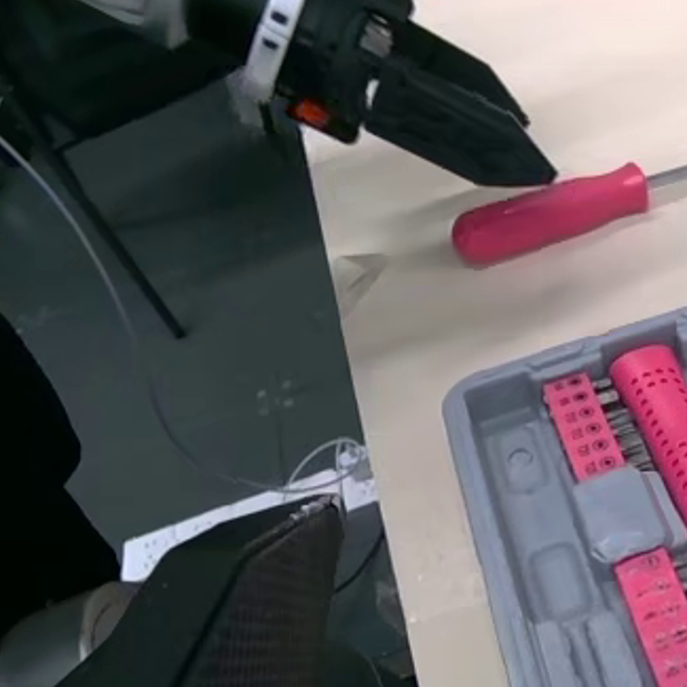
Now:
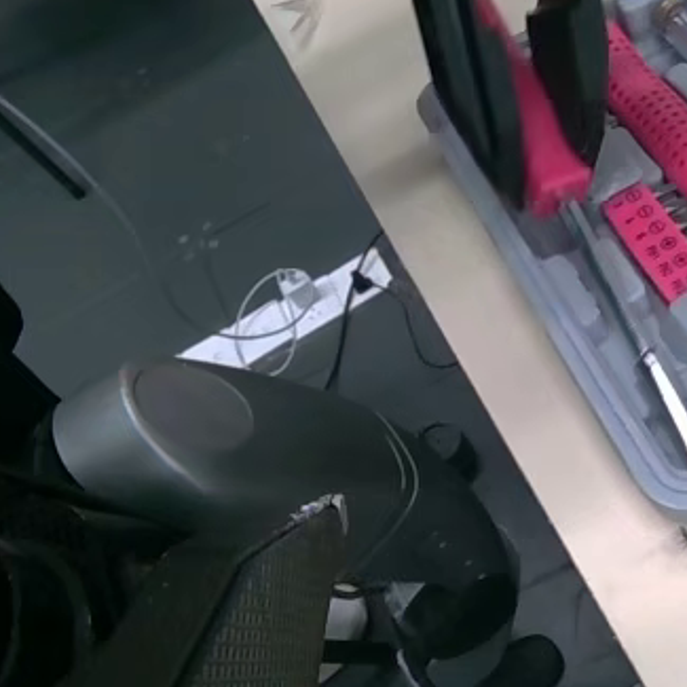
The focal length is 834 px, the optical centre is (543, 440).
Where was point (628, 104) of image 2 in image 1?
[666, 446]
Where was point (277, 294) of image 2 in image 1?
[334, 464]
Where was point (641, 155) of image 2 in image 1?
[669, 510]
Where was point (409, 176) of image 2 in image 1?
[423, 466]
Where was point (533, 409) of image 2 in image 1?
out of view
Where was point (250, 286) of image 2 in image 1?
[310, 450]
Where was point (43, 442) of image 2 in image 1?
out of view
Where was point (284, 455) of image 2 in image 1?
out of view
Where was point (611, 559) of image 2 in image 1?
out of view
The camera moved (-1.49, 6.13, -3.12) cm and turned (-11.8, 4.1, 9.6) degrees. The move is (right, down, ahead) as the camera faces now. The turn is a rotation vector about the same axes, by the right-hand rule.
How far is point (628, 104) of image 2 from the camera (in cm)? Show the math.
In image 1: (666, 446)
Lens distortion: small
Corrected for the turn = (666, 446) rotated by (11.8, -4.1, -9.6) degrees = (592, 257)
Shift in y = 257 - 104 = 153 px
Pixels from centre = 257 - 440 = -183 px
Depth = (focal length * move down - pixels from centre * move ahead) / shift = (834 * 6.13 - (-183) * (-3.12)) / 153 = (5112.42 - 570.96) / 153 = 4541.46 / 153 = 29.7 cm
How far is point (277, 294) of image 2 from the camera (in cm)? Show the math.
In image 1: (334, 464)
Lens distortion: small
Corrected for the turn = (334, 464) rotated by (11.8, -4.1, -9.6) degrees = (259, 331)
Shift in y = 331 - 294 = 37 px
Pixels from centre = 331 - 440 = -109 px
Depth = (focal length * move down - pixels from centre * move ahead) / shift = (834 * 6.13 - (-109) * (-3.12)) / 37 = (5112.42 - 340.08) / 37 = 4772.34 / 37 = 129.0 cm
